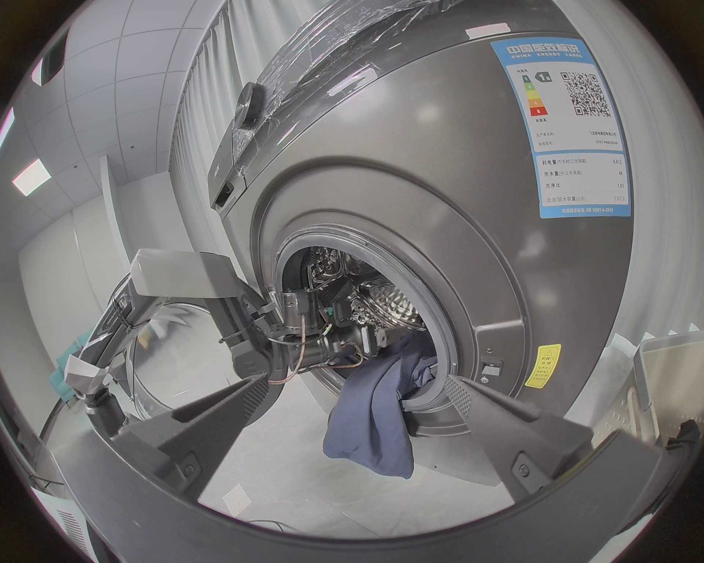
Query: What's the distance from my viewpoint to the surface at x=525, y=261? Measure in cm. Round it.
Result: 10cm
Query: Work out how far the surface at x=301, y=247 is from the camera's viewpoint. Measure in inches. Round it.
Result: 9in
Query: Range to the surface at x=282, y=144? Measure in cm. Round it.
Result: 16cm
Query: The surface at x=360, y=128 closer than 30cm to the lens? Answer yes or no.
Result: yes
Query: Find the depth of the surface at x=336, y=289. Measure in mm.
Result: 581mm
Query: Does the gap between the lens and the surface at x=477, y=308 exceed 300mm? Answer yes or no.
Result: no
